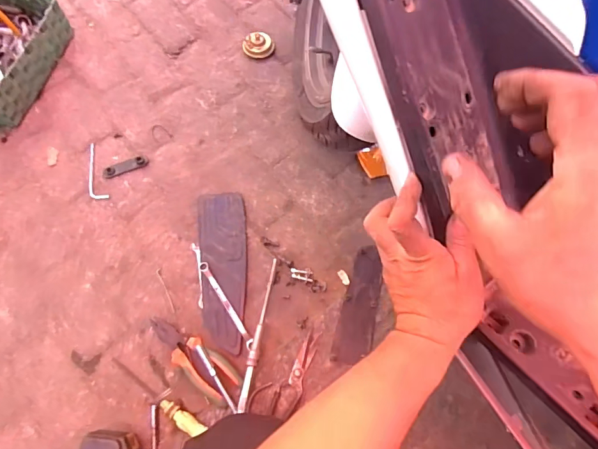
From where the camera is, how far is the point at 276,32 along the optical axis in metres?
1.031

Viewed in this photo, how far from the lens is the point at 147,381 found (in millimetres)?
751

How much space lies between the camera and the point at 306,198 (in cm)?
88.1

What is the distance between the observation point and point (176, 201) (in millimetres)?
874

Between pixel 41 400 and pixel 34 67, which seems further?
pixel 34 67

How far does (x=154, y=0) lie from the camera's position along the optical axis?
1.082 meters

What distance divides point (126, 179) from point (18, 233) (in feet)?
0.775

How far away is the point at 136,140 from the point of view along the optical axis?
3.022ft

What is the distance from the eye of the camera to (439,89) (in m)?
0.341

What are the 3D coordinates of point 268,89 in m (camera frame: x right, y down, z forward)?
(-0.074, -0.324, 0.977)

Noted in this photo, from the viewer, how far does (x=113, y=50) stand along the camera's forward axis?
3.356ft

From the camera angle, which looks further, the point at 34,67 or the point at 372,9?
the point at 34,67

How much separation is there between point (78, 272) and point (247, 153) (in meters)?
0.427

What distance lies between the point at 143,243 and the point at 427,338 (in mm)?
656

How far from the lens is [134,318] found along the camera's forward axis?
0.783m

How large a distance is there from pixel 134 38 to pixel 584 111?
3.590 feet

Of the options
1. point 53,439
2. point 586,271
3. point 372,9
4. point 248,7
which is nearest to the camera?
point 586,271

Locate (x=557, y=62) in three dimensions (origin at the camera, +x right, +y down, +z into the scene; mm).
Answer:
(205, -129, 324)

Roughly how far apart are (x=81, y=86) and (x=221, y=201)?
1.559 ft

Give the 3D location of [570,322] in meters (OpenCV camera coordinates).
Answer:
(0.133, 0.048, 0.199)

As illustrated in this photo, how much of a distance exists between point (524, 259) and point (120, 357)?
0.742 metres

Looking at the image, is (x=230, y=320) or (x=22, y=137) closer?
(x=230, y=320)

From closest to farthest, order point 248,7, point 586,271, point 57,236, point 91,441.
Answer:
point 586,271 → point 91,441 → point 57,236 → point 248,7
